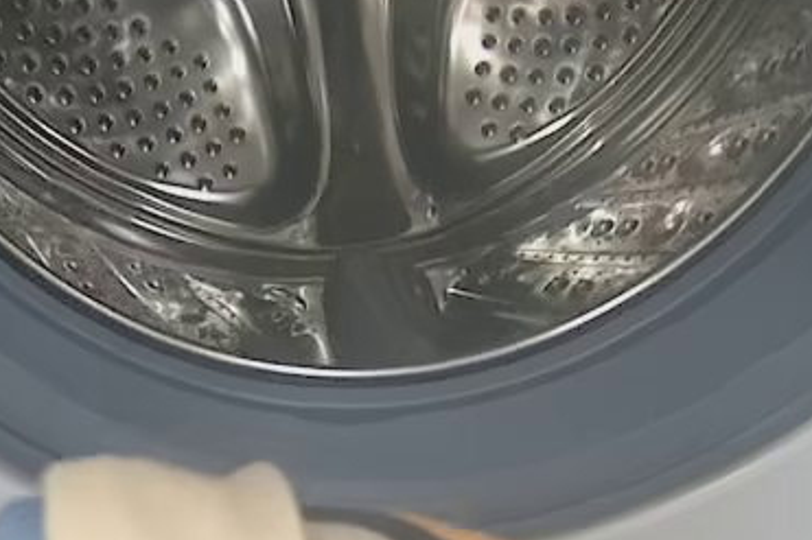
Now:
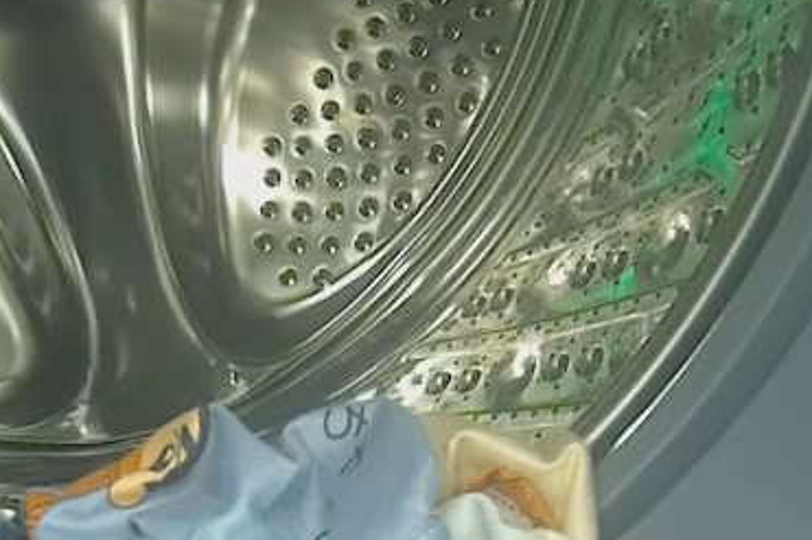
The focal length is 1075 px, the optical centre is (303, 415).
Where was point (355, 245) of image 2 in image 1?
[549, 107]
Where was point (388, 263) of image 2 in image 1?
[575, 125]
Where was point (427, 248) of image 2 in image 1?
[611, 115]
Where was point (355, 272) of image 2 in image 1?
[546, 129]
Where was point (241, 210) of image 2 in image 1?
[459, 68]
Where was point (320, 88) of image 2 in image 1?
out of view
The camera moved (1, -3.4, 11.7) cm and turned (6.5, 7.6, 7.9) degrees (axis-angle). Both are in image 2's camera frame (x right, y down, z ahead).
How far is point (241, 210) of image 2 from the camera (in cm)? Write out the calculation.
Match in image 1: (459, 68)
Lens distortion: small
With the camera's turn undone = (459, 68) rotated by (-6.5, -7.6, -7.9) degrees = (274, 193)
Parallax in x = 274 − 241 = 33 px
Pixels from centre = 274 − 303 = -29 px
Depth = (focal length × move right − pixels from centre × move ahead) / parallax = (1075 × 1 − (-29) × 11.7) / 33 = (1075 − (-339.3)) / 33 = 1414.3 / 33 = 42.9 cm
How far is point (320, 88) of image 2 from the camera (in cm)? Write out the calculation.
Match in image 1: out of view, so can't triangulate
Estimated depth ≈ 42.1 cm
